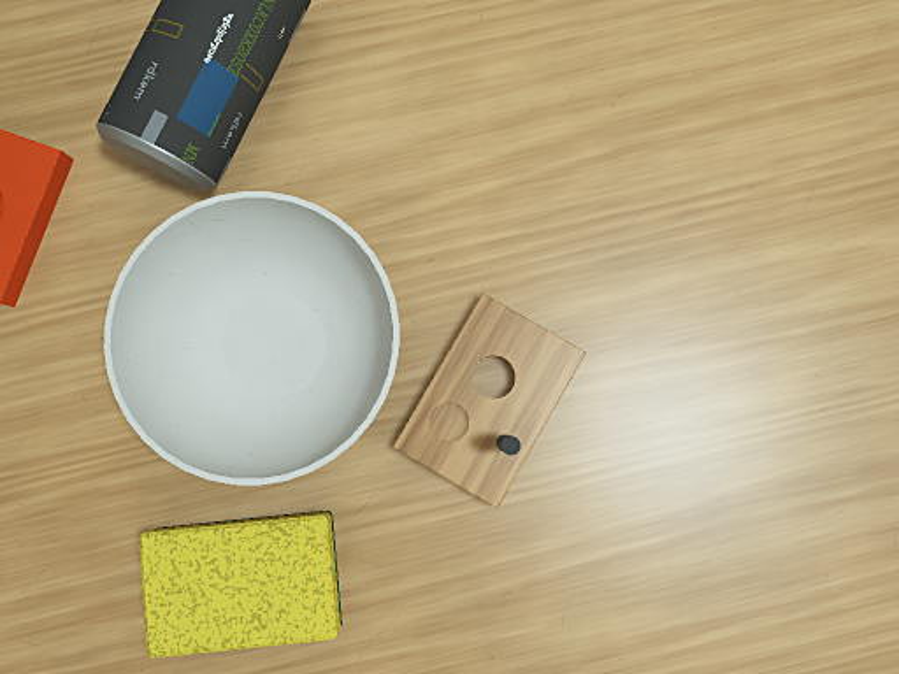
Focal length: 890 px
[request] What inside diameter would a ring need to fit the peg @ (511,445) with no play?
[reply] 0.009 m
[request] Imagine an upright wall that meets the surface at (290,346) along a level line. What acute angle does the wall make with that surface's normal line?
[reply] 0°
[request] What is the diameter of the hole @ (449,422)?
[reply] 0.021 m
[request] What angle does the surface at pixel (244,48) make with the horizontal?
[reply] 47°
